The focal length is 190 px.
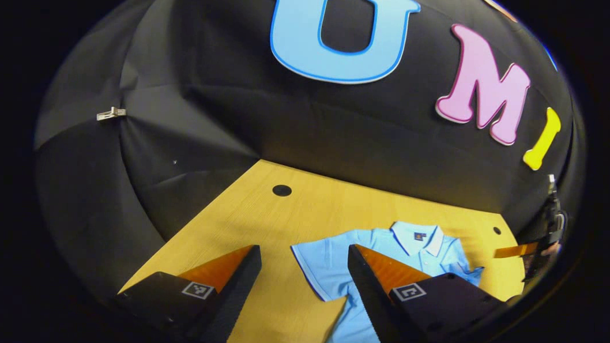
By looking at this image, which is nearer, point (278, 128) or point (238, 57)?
point (238, 57)

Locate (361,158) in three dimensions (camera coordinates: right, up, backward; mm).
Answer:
(153, 40, -489)

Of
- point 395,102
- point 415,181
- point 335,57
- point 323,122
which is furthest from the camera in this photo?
point 415,181

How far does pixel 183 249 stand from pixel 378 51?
0.584 meters

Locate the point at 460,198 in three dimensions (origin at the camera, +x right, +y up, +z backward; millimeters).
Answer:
(572, -119, -500)

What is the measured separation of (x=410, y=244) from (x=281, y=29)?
2.086 feet

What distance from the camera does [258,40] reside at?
0.307 metres

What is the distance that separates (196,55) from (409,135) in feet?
1.998

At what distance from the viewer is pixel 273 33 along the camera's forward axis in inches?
11.23

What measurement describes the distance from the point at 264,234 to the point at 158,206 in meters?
0.449

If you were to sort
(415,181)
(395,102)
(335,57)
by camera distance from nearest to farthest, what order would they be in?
(335,57) → (395,102) → (415,181)

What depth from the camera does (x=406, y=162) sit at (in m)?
0.455

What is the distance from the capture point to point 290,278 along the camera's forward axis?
279mm

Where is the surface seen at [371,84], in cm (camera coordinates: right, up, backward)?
(13.6, 20.5, -33.1)

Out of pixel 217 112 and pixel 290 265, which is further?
pixel 217 112

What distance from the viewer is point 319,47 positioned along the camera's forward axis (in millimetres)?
295

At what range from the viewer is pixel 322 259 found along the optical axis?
1.075 ft

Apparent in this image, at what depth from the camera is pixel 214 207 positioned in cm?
40.7

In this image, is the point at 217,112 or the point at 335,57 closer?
the point at 335,57

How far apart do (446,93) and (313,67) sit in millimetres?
303

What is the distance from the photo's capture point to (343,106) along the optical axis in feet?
1.268

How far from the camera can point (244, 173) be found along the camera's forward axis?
21.91 inches

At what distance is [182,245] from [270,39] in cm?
51.2
